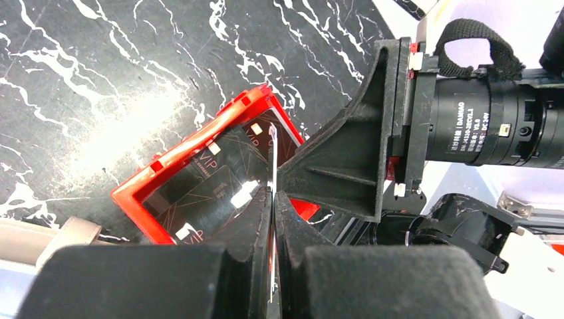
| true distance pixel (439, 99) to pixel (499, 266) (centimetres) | 18.9 |
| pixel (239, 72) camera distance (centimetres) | 32.5 |
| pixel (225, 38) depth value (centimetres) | 32.0 |
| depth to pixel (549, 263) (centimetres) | 25.7 |
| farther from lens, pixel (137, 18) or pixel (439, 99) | pixel (137, 18) |
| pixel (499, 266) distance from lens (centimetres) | 25.7 |
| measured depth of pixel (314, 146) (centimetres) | 17.9 |
